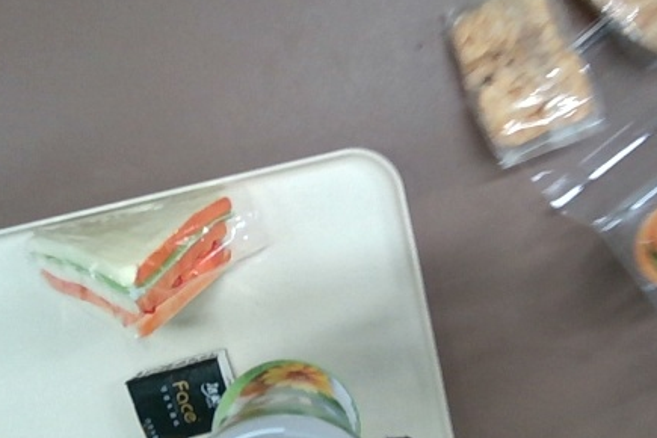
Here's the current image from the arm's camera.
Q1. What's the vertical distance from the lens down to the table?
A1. Roughly 41.6 centimetres.

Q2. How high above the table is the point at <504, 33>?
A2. Roughly 3.3 centimetres.

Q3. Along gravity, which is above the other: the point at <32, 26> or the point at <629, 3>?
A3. The point at <629, 3>.

